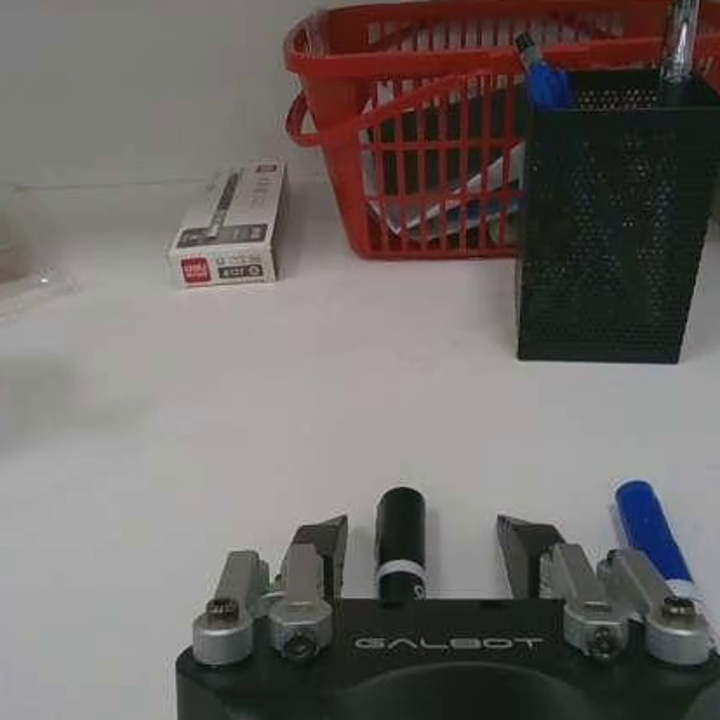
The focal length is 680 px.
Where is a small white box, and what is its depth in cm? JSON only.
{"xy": [230, 226], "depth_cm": 39.9}
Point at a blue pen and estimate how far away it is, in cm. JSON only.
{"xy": [644, 526], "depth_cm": 21.0}
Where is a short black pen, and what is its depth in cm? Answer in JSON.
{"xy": [400, 533], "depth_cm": 20.9}
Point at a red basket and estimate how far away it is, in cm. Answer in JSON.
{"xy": [418, 103], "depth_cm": 32.2}
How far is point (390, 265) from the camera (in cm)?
39.8
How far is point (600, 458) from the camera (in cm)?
25.6
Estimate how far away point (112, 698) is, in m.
0.188
